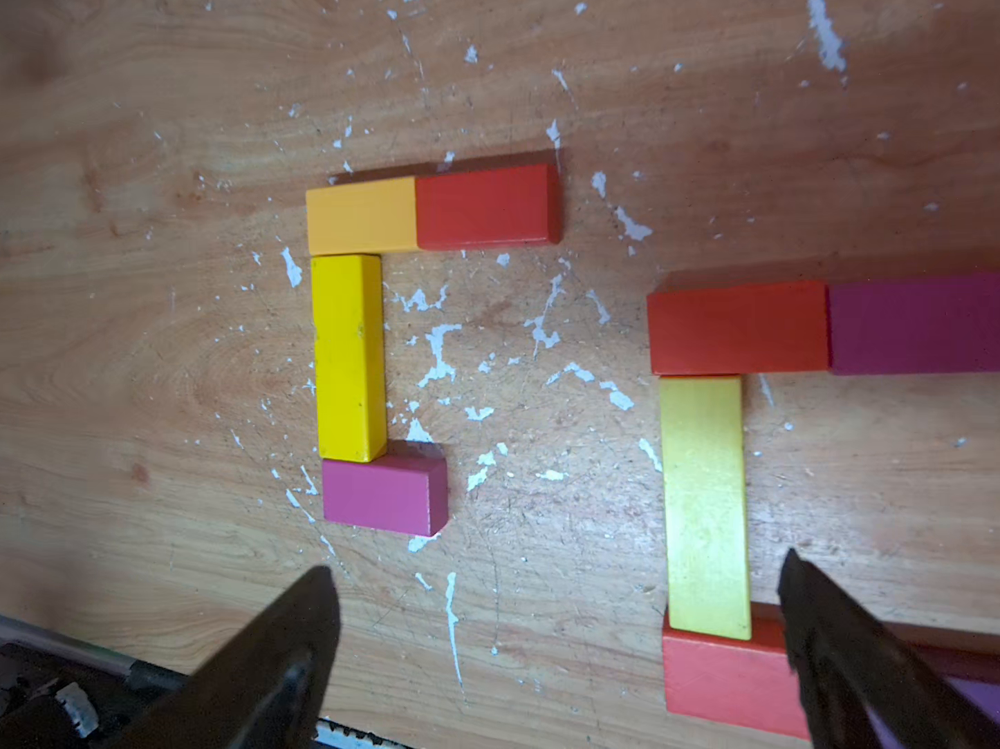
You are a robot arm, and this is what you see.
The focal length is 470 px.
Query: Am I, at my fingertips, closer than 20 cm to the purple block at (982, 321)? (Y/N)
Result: Y.
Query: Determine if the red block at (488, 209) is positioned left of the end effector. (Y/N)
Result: Y.
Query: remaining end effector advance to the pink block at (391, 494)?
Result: Approx. 9.5 cm.
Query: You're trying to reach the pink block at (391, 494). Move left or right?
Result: Left.
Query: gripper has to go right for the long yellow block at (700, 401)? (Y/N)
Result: Y.
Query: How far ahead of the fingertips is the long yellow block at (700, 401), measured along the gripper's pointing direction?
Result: Approx. 7.7 cm.
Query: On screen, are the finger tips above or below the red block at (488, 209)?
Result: Below.
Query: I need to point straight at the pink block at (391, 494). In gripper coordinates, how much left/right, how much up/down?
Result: Left by 7.9 cm, down by 7.1 cm.
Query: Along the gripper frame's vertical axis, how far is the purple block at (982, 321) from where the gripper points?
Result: Up by 2.6 cm.
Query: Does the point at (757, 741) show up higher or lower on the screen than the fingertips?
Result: Lower.
